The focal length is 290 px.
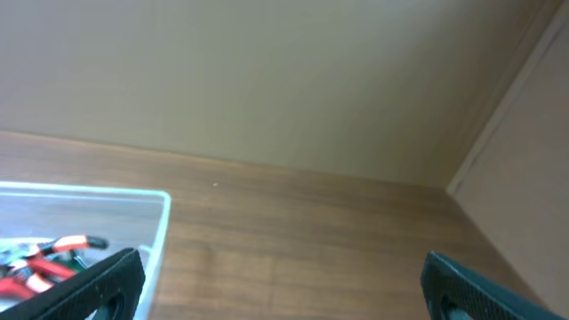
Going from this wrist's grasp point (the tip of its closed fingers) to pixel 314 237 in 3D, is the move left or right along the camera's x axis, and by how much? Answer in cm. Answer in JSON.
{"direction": "right", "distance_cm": 6.1}

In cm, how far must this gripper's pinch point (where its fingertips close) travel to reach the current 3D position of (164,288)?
38.0

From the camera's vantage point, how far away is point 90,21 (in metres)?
0.55

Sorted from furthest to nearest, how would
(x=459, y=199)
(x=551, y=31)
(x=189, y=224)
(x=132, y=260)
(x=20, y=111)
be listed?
(x=459, y=199)
(x=20, y=111)
(x=551, y=31)
(x=189, y=224)
(x=132, y=260)

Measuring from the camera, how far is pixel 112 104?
0.64 m

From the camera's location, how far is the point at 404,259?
53.9 centimetres

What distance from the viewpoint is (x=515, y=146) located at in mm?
614

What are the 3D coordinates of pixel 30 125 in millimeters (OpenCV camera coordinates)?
(-581, -77, 660)

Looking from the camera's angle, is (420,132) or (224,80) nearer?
(224,80)

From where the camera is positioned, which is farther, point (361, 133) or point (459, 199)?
point (459, 199)

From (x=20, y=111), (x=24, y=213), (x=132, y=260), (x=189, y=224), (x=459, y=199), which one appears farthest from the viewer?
(x=459, y=199)

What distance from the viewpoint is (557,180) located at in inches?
20.60

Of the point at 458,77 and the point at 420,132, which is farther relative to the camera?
the point at 420,132

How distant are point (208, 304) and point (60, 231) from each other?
0.26m

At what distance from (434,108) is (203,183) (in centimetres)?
55.3

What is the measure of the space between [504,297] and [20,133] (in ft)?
2.91

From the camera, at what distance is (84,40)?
56.7cm

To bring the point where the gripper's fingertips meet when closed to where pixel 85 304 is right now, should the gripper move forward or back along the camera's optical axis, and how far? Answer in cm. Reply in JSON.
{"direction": "back", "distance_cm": 2.6}

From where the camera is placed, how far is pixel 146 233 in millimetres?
456

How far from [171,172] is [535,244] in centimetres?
74.7

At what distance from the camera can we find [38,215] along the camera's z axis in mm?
410

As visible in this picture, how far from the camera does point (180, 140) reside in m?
0.69

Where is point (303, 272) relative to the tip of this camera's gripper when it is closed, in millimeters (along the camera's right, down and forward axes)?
(36, 151, 376)

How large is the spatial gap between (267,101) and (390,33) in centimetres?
29.0

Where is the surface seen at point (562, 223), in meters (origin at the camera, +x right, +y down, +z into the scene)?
(0.497, 0.114, 0.507)

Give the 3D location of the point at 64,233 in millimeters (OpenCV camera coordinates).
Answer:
(-332, 113, 436)

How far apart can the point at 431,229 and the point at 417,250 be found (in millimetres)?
90
